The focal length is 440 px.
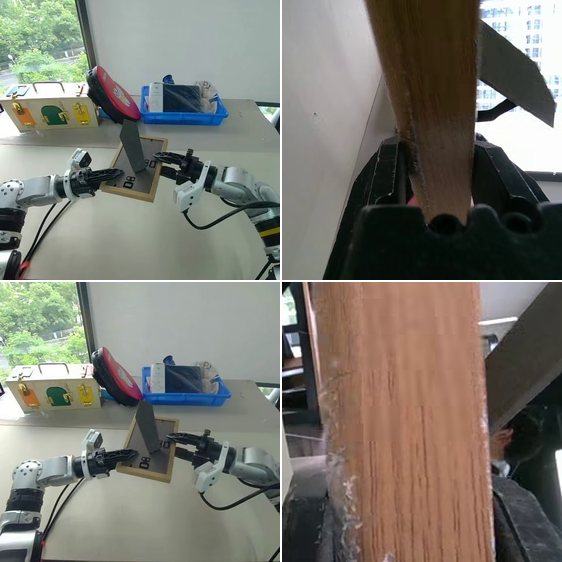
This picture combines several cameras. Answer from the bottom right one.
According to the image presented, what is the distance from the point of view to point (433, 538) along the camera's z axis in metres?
0.065

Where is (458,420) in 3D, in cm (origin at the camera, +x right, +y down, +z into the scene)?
(0.5, 0.0, 6.8)

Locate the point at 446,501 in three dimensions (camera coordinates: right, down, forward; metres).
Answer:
(0.004, 0.012, 0.066)

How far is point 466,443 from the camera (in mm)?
67

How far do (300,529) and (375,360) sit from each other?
3.0cm

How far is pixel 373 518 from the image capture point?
0.212 feet

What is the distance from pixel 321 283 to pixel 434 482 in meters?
0.036

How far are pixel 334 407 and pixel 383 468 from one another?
12 mm

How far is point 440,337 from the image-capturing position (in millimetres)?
68

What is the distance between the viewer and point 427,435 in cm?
6.7

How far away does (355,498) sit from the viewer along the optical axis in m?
0.065

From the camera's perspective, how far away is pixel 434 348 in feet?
0.223

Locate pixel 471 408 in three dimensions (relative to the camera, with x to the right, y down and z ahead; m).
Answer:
(0.007, -0.002, 0.068)

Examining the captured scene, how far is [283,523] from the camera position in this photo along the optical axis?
0.232 feet

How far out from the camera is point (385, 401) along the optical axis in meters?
0.066

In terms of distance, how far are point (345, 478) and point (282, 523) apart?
0.049ft

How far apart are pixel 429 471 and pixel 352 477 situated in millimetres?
12
